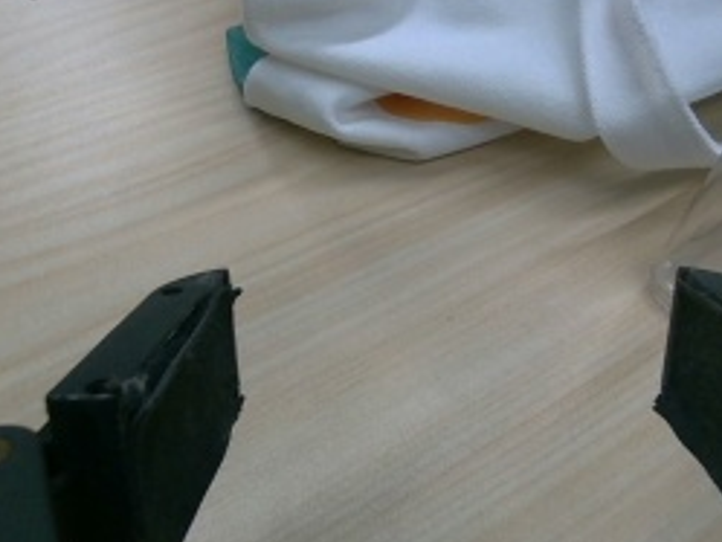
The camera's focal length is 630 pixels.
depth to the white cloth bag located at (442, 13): 191 millimeters
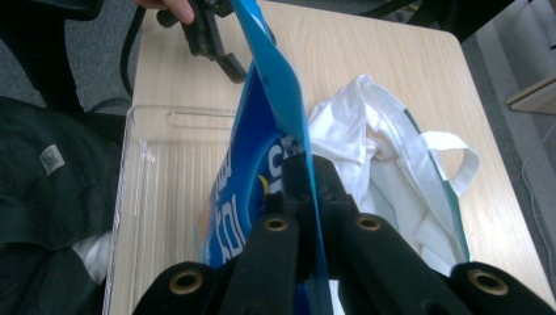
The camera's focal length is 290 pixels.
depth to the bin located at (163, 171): 345 millimeters
